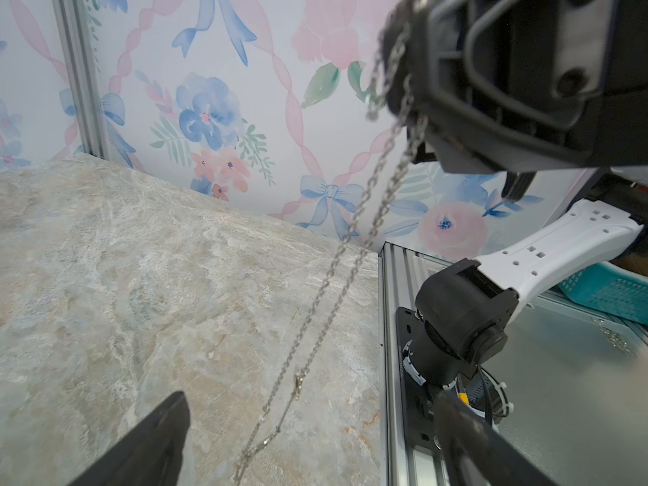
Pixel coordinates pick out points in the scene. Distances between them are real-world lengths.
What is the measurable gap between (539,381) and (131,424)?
1.693 ft

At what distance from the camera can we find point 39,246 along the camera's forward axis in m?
0.356

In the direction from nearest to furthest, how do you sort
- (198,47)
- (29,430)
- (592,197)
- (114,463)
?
(114,463), (29,430), (592,197), (198,47)

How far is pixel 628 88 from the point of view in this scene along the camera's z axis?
8.4 centimetres

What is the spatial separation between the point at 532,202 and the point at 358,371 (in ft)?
1.551

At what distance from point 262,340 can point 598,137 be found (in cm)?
33.0

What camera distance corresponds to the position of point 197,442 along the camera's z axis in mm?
236

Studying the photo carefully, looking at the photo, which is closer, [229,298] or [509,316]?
[509,316]

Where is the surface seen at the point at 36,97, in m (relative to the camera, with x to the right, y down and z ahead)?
(-0.549, -0.261, 0.499)

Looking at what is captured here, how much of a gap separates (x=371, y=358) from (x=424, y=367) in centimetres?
6.5

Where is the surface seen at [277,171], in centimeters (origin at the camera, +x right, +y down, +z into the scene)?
(-10.4, -14.5, 58.9)

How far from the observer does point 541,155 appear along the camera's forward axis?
0.083 m

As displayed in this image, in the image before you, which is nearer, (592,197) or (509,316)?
(509,316)

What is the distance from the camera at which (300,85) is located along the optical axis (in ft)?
1.653

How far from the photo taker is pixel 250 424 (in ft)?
0.850

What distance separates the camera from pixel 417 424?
298 millimetres

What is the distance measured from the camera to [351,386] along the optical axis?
32.0 centimetres
